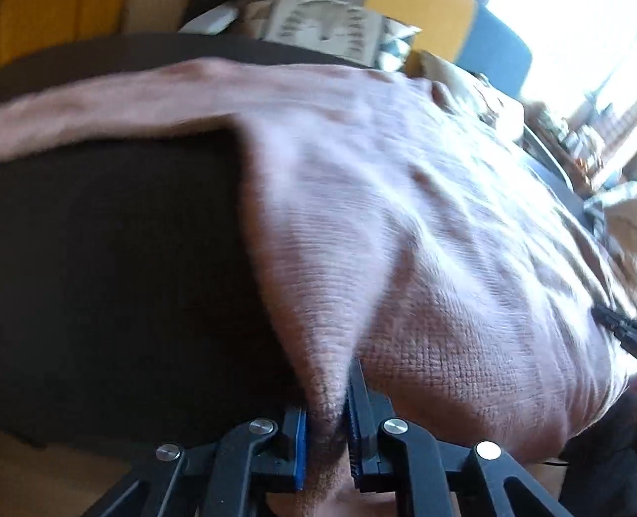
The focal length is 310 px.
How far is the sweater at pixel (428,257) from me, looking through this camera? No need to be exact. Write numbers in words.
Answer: Fifteen centimetres.
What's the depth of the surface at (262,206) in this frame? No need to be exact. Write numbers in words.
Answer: Fourteen centimetres.
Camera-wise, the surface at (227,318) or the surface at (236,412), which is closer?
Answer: The surface at (236,412).
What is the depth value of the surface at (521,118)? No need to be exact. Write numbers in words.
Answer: Ninety-six centimetres.
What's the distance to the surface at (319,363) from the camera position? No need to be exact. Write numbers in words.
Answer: Ten centimetres.
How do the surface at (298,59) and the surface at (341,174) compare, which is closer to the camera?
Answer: The surface at (341,174).
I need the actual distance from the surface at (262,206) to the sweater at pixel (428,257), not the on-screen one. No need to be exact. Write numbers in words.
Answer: Nine centimetres.
